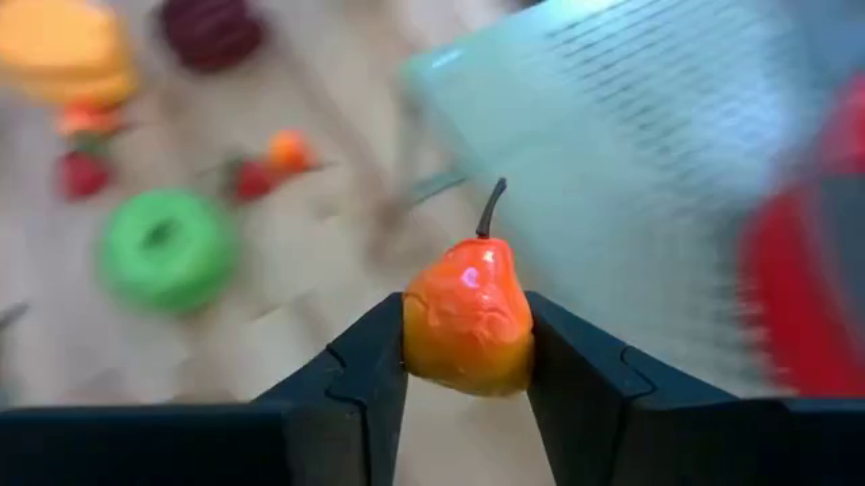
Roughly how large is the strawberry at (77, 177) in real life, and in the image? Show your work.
Physical span ≈ 3.2 cm
Edges: (64, 191), (95, 159)
Apparent span = √((95 - 64)² + (191 - 159)²) = 45 px
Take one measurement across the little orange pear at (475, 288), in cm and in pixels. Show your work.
Physical span ≈ 2.5 cm
Edges: (404, 293), (520, 285)
Apparent span = √((520 - 404)² + (293 - 285)²) = 116 px
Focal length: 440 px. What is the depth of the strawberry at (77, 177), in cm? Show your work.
Depth = focal length · physical span / apparent span = 440 · 3.2 / 45 = 31.3 cm
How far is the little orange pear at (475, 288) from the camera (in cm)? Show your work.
Depth = focal length · physical span / apparent span = 440 · 2.5 / 116 = 9.5 cm
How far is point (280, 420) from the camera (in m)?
0.04
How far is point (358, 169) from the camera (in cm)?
35.6
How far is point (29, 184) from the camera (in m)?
0.33
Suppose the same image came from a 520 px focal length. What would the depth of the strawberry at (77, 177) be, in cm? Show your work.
Depth = focal length · physical span / apparent span = 520 · 3.2 / 45 = 37.0 cm
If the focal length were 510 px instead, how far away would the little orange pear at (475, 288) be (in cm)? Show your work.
Depth = focal length · physical span / apparent span = 510 · 2.5 / 116 = 11.0 cm
